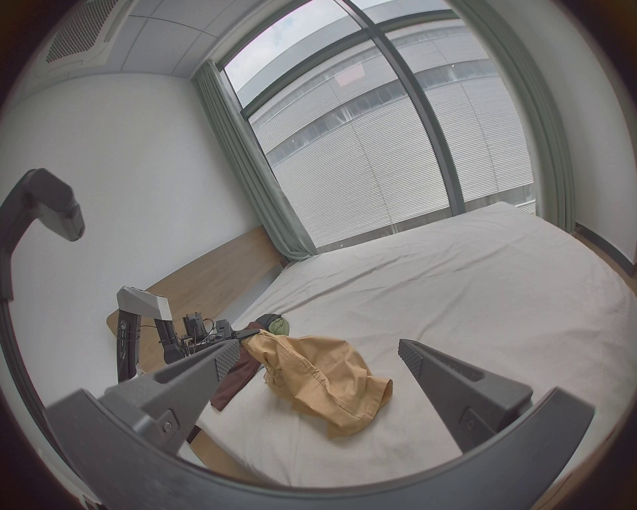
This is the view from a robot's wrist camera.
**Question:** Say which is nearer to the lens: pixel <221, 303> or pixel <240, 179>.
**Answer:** pixel <221, 303>

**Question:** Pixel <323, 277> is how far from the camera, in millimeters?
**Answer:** approximately 1109 millimeters

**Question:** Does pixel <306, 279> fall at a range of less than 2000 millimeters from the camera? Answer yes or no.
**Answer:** yes

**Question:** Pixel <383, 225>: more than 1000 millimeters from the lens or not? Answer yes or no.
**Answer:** yes

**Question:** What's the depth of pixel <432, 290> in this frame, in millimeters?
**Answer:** approximately 566 millimeters

